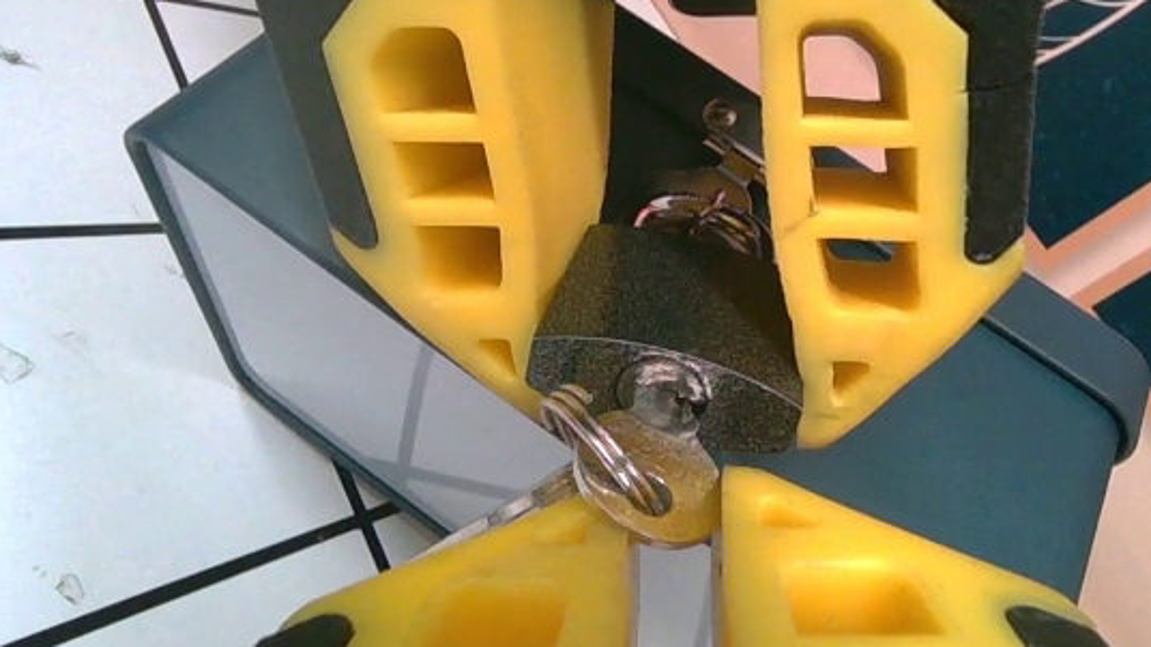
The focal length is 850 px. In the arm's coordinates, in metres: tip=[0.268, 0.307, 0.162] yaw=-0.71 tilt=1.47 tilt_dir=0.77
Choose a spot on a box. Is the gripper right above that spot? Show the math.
Box: at (310, 267)
Spot straight below the gripper: below the image
Offset right in the image: about -0.041 m
Offset up in the image: about 0.048 m
Image right, in the arm's axes = (cos(yaw), sin(yaw)) = (cos(-0.71), sin(-0.71)) = (0.758, -0.652)
Image up, in the arm's axes = (-sin(yaw), cos(yaw)) = (0.652, 0.758)
Move = offset right * image right + offset up * image up = -0.041 * (0.758, -0.652) + 0.048 * (0.652, 0.758) = (0.000, 0.063) m
Goal = tip + move = (0.268, 0.307) + (0.000, 0.063) = (0.268, 0.370) m
Length of the move = sqrt(0.000^2 + 0.063^2) = 0.063 m
Lined up (within 0.02 m)? 0.063 >= 0.02, so no
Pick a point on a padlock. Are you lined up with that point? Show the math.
Padlock: at (673, 308)
Spot straight below the gripper: below the image
Offset right in the image: about -0.009 m
Offset up in the image: about 0.020 m
Image right, in the arm's axes = (cos(yaw), sin(yaw)) = (cos(-0.71), sin(-0.71)) = (0.758, -0.652)
Image up, in the arm's axes = (-sin(yaw), cos(yaw)) = (0.652, 0.758)
Move = offset right * image right + offset up * image up = -0.009 * (0.758, -0.652) + 0.020 * (0.652, 0.758) = (0.006, 0.021) m
Goal = tip + move = (0.268, 0.307) + (0.006, 0.021) = (0.274, 0.328) m
Length of the move = sqrt(0.006^2 + 0.021^2) = 0.022 m
Lined up (within 0.02 m)? 0.022 >= 0.02, so no
